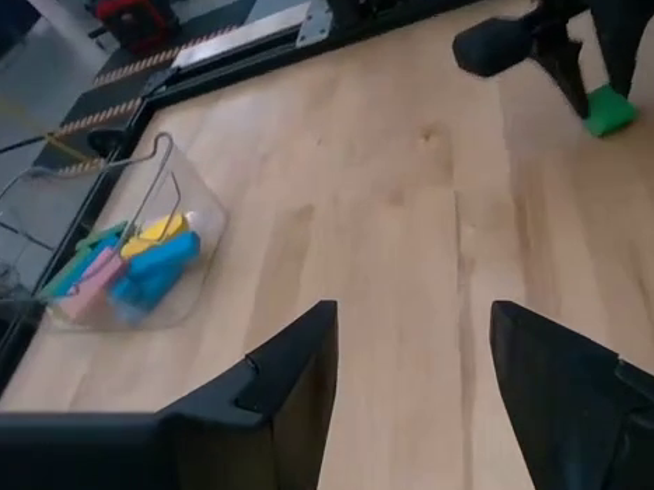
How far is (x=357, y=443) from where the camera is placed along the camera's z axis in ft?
0.993

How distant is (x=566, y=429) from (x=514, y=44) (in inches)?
11.85

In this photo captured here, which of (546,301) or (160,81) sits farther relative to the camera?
(160,81)

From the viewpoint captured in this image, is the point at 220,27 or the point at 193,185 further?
the point at 220,27

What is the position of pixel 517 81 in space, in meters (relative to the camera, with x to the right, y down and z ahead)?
(0.189, -0.162, 0.435)

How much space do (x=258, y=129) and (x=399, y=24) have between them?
0.230 meters

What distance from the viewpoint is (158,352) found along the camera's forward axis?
44.2 cm

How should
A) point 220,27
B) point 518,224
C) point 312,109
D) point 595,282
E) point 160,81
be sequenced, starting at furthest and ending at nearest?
point 220,27 > point 160,81 > point 312,109 > point 518,224 > point 595,282

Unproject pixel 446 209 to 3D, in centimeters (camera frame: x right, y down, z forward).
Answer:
(10.3, -3.1, 38.3)

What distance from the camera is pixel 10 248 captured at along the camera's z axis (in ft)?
1.803

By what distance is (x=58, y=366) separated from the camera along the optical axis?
1.635 feet

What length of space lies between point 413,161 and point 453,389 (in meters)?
0.226

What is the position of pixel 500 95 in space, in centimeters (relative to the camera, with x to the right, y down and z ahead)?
(17.1, -14.7, 43.3)

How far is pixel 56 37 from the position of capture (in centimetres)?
494.2

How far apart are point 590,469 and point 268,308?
361mm

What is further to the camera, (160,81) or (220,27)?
(220,27)

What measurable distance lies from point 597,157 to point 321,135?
0.295 metres

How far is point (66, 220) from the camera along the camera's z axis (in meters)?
0.625

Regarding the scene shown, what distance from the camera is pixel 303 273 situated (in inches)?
16.39

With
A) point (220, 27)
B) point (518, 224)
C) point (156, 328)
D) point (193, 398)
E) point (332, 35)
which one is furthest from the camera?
point (220, 27)

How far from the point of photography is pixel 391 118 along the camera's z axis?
48.9 cm

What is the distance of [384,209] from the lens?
0.416 m

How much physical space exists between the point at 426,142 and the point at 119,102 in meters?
3.359
